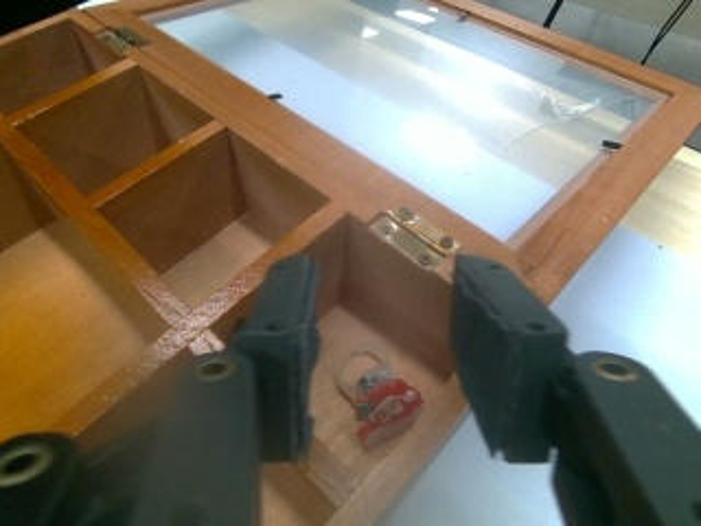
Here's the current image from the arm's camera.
How long is it, the hinge at pixel <401, 226>, in inches? Use a full sentence.
Judging from the image, the hinge at pixel <401, 226> is about 1.0 inches long.
